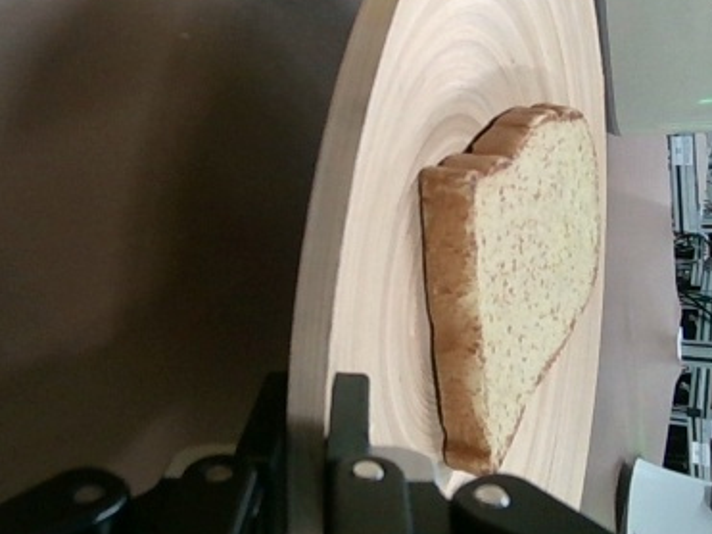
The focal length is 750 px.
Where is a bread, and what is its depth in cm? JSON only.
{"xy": [509, 204], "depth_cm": 24.4}
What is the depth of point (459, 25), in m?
0.24
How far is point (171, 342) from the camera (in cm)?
20.9
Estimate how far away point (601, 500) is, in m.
0.74
